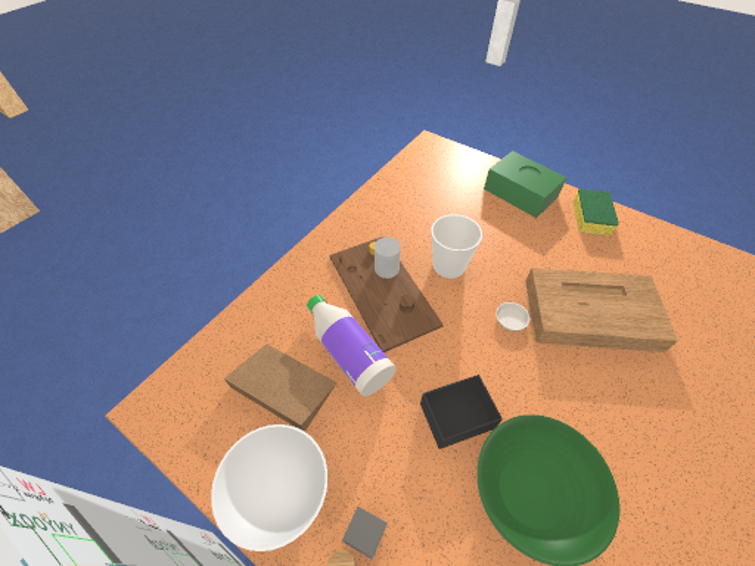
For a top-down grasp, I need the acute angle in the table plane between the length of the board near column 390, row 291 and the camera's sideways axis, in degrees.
64
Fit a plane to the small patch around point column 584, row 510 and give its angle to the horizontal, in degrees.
41
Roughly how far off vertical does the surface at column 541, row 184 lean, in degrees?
88
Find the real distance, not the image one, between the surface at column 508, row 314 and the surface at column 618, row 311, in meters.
0.166
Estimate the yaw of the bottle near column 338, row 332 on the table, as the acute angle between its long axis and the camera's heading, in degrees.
37
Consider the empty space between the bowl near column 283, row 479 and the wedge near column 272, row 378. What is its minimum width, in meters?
0.012
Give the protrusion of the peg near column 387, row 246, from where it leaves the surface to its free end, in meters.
0.058
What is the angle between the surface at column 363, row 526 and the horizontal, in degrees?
0
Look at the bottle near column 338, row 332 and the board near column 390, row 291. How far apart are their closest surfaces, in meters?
0.015
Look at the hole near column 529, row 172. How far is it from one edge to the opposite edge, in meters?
0.043
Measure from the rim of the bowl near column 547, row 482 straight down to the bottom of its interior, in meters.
0.052
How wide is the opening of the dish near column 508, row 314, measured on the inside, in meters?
0.051
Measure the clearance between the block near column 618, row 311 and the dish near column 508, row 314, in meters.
0.009
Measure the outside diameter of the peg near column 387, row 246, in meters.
0.044
